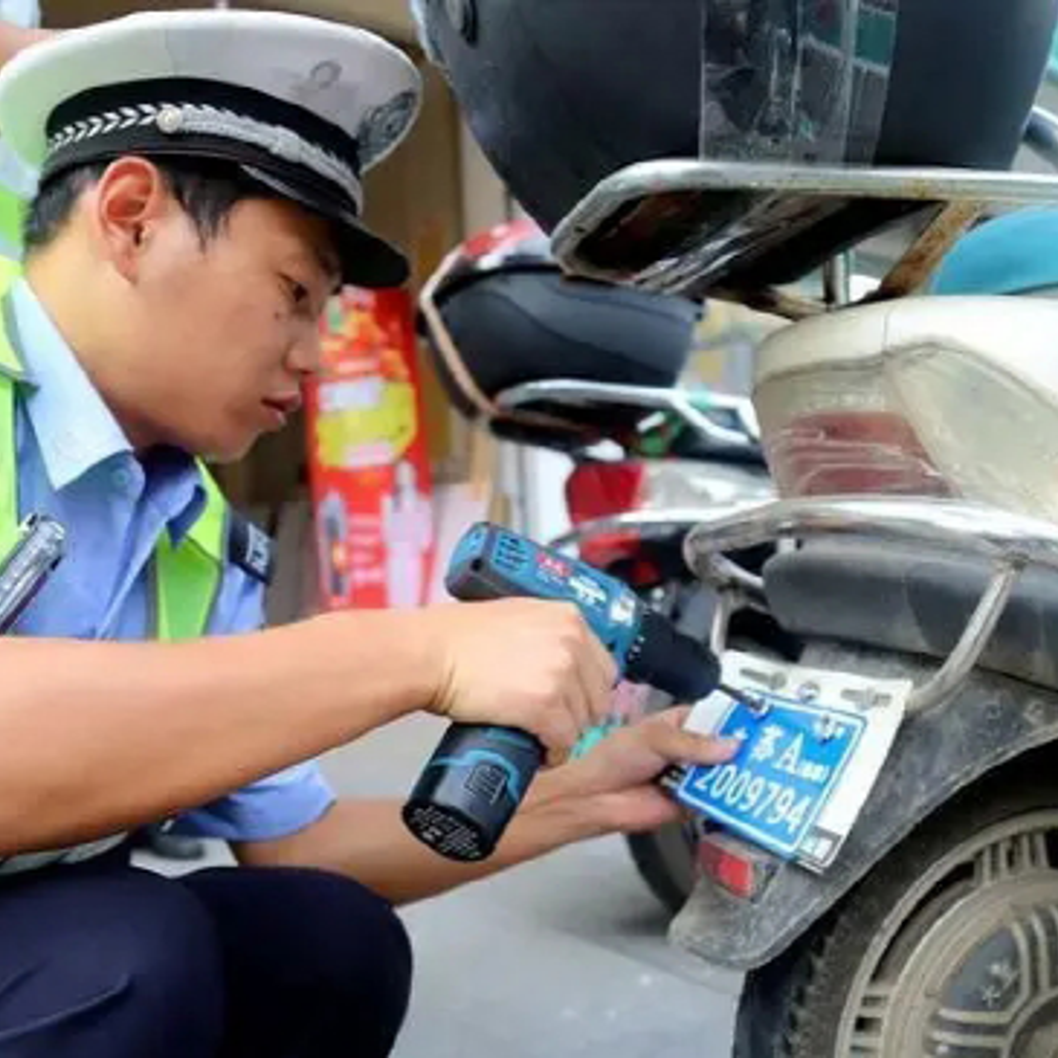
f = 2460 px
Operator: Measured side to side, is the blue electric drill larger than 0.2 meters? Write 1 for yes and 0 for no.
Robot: 0
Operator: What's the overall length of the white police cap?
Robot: 0.27 meters
